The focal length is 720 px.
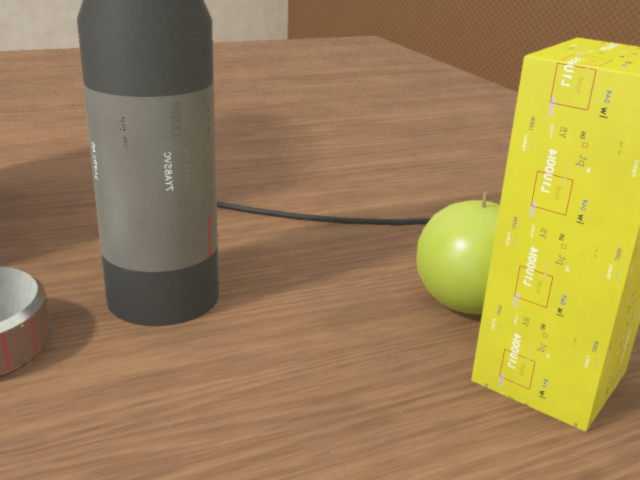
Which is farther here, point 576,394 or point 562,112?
point 576,394

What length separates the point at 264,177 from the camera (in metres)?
0.706

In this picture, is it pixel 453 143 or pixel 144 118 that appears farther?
pixel 453 143

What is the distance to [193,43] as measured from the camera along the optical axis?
39.9 cm

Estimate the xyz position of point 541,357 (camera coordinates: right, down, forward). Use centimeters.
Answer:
(12.0, 6.4, 38.8)

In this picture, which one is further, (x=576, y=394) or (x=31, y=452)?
(x=576, y=394)

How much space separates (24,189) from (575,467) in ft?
1.707

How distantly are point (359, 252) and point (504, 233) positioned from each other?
0.665 ft

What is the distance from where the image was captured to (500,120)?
0.920 m

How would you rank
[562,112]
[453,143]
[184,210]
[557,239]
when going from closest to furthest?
[562,112] < [557,239] < [184,210] < [453,143]

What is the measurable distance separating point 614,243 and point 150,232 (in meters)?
0.259

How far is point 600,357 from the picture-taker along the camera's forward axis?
0.366 meters

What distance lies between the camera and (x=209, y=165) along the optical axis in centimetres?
44.1

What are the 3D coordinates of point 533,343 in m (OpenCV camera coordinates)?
(0.115, 0.056, 0.388)

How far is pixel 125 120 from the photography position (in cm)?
40.3

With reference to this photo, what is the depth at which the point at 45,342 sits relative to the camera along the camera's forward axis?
0.430 metres

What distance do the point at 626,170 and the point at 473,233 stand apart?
13.5 cm

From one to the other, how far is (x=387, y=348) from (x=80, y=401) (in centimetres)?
18.4

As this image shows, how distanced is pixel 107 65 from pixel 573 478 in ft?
1.064

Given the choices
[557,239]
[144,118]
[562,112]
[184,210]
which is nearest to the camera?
[562,112]

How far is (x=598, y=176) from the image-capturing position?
33.7 centimetres

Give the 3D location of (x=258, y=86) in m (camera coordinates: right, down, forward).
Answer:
(-0.088, -0.219, 1.026)

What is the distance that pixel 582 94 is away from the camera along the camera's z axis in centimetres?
32.9
